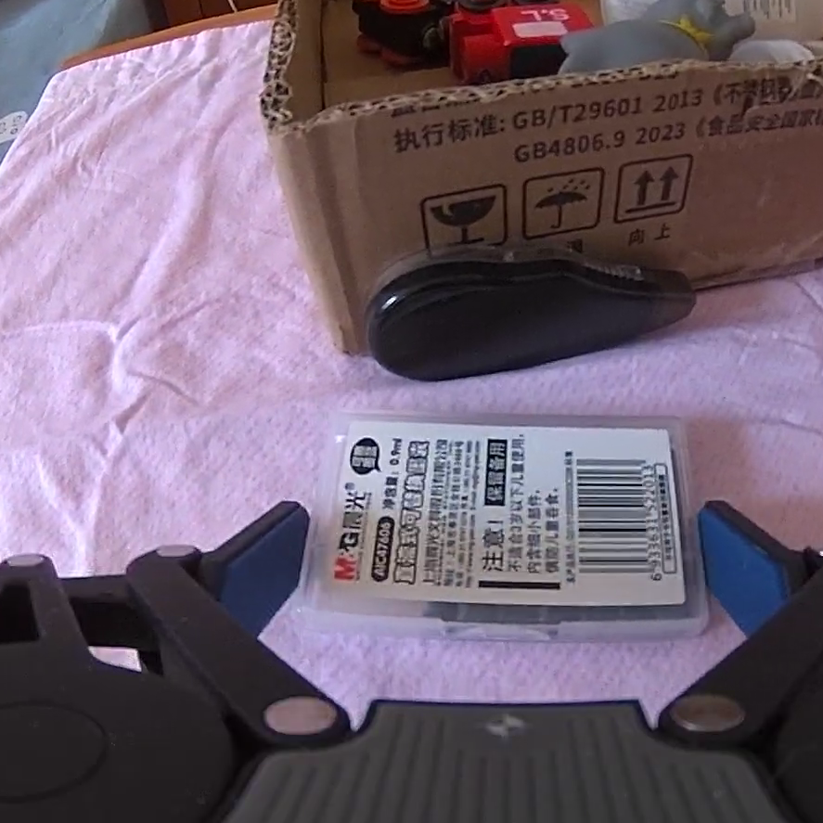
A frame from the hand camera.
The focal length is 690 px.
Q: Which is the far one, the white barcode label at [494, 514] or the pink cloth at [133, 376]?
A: the pink cloth
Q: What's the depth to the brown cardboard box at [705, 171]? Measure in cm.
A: 16.8 cm
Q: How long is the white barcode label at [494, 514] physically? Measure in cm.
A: 7.8 cm
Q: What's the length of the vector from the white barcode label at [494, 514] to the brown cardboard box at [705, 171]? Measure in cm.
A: 9.9 cm
